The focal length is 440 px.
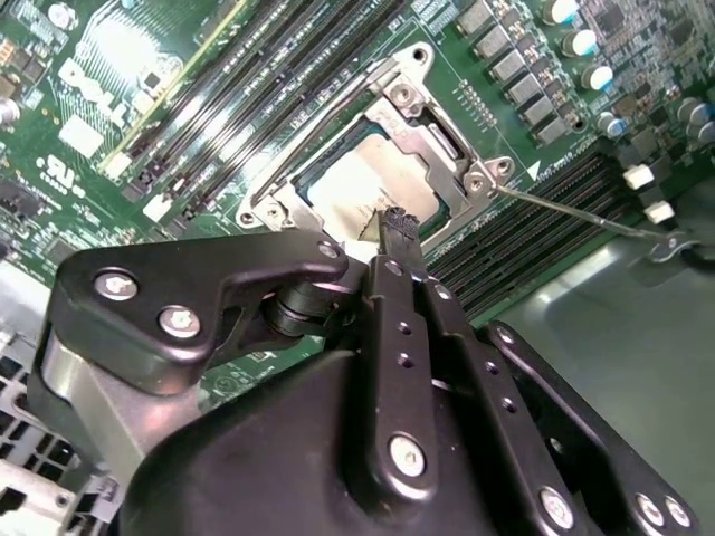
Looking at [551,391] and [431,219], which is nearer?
[551,391]

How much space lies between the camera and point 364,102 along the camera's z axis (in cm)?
16.5

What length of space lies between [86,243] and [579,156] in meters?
0.214

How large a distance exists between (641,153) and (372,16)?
0.386ft

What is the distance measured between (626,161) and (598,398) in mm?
88

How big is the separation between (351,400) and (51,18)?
0.544 ft

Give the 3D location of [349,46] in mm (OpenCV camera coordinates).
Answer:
(-3, -77, 155)

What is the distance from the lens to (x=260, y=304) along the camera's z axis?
110mm

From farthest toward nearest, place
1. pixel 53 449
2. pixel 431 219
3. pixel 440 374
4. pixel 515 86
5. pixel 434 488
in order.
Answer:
pixel 53 449 > pixel 431 219 > pixel 515 86 > pixel 440 374 > pixel 434 488

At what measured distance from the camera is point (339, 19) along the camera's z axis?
5.93 inches

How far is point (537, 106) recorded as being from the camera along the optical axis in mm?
163

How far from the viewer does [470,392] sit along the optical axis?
0.087 metres

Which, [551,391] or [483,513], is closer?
[483,513]

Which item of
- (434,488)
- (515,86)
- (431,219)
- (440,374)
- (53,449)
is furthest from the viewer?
(53,449)

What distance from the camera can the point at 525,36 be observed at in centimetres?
15.5

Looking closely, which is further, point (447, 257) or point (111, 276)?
point (447, 257)

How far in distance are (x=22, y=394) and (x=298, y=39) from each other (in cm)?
22.3

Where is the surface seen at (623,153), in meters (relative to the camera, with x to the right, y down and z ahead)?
(0.099, -0.041, 0.161)

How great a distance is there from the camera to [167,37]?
0.153m

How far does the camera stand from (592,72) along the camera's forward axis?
0.157 m

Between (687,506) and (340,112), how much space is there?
0.491 feet

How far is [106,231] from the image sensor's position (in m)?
0.191

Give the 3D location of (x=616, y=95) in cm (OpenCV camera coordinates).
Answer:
(10.0, -6.5, 16.8)
